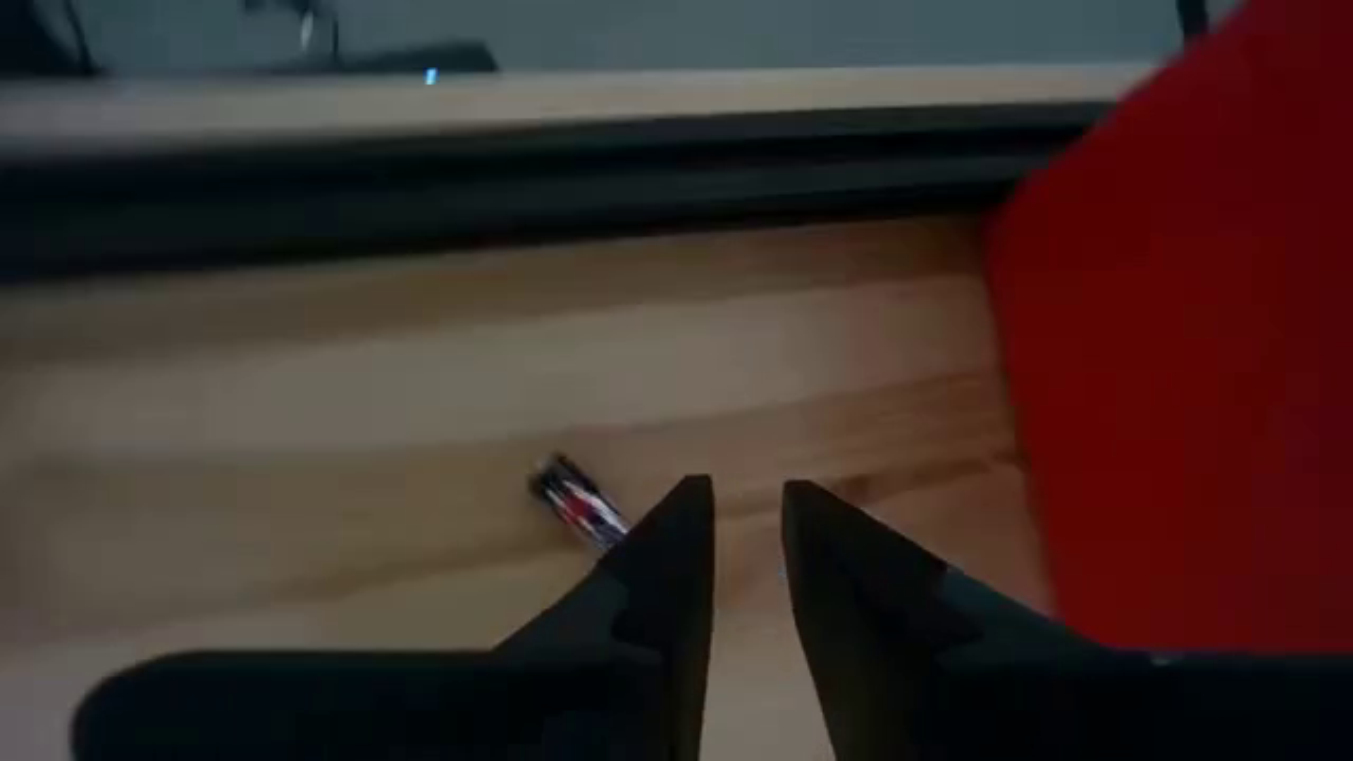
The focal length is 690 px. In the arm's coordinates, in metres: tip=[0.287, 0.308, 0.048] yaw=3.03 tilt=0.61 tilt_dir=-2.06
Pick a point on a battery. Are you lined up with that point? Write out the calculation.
Battery: pixel (576, 504)
Where the gripper would land if lowered vertically: (679, 514)
Offset right in the picture ≈ -0.022 m
Offset up in the picture ≈ 0.003 m
Picture right, in the arm's axes = (cos(yaw), sin(yaw)) = (cos(3.03), sin(3.03)) = (-0.994, 0.111)
Picture up, in the arm's axes = (-sin(yaw), cos(yaw)) = (-0.111, -0.994)
Move = offset right * picture right + offset up * picture up = -0.022 * (-0.994, 0.111) + 0.003 * (-0.111, -0.994) = (0.022, -0.005) m
New position = tip + move = (0.287, 0.308) + (0.022, -0.005) = (0.309, 0.303) m
Length of the move = sqrt(0.022^2 + (-0.005)^2) = 0.023 m
Lined up (within 0.02 m)? 0.023 >= 0.02, so no
